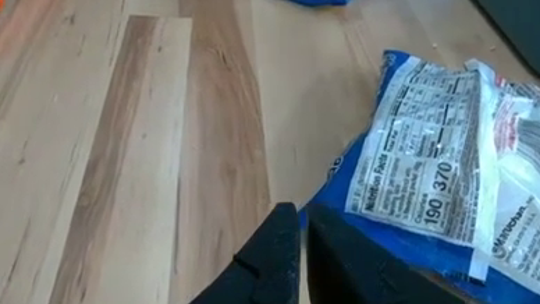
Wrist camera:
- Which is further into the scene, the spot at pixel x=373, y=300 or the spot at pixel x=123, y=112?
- That's the spot at pixel x=123, y=112.
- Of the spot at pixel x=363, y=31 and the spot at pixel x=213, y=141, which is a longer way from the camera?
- That's the spot at pixel x=363, y=31.
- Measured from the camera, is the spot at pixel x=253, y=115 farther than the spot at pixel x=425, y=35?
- no
